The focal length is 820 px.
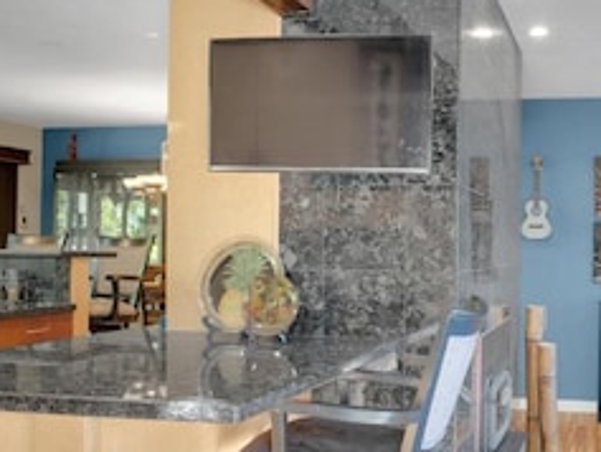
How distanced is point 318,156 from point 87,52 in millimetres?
2771

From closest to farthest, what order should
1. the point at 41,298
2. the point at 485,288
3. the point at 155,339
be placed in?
the point at 155,339 → the point at 485,288 → the point at 41,298

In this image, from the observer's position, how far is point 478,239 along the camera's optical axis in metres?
3.34

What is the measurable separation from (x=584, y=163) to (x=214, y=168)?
376 centimetres

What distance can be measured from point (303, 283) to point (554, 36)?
2.17 m

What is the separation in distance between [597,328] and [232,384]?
479 cm

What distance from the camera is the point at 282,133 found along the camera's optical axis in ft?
9.89

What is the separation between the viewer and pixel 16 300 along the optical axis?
5.36m

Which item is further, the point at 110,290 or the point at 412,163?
the point at 110,290

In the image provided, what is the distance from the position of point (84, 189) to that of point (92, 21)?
168 inches

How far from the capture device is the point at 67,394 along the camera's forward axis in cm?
164

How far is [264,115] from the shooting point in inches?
119

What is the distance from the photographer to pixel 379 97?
114 inches

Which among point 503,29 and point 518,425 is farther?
point 518,425

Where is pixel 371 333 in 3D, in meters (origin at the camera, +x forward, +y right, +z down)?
(2.96, 0.26, 0.39)

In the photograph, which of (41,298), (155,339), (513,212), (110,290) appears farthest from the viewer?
(110,290)

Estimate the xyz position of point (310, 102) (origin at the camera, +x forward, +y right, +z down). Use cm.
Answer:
(299, 5, -44)

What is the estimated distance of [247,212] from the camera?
3.24 metres

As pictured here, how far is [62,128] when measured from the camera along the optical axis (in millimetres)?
8804

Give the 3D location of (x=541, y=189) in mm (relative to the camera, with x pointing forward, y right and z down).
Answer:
(6060, 1839, -283)

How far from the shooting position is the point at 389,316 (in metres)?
2.96

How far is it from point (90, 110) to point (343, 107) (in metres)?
5.03

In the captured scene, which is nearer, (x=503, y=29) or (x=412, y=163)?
(x=412, y=163)
